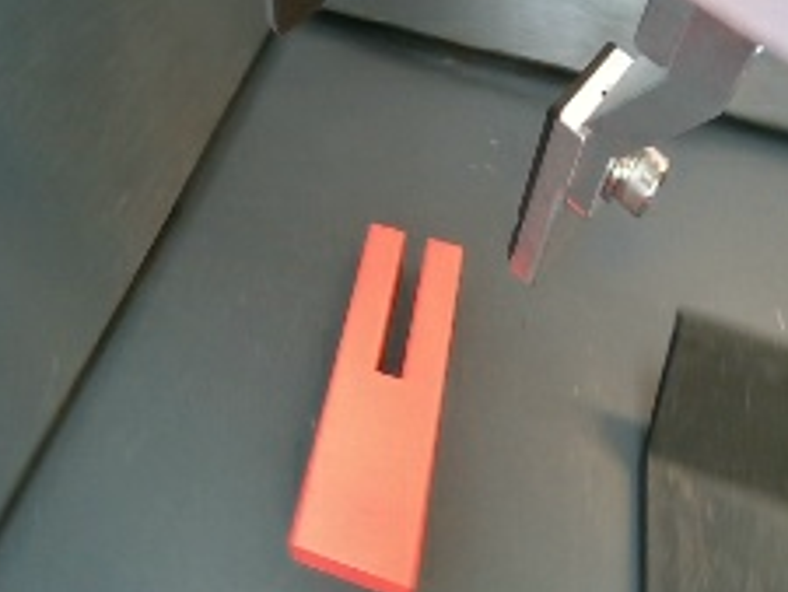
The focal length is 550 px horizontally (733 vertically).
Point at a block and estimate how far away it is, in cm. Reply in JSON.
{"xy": [383, 404], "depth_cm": 19.3}
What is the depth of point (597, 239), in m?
0.25
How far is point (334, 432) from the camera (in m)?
0.19
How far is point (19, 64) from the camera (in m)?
0.21
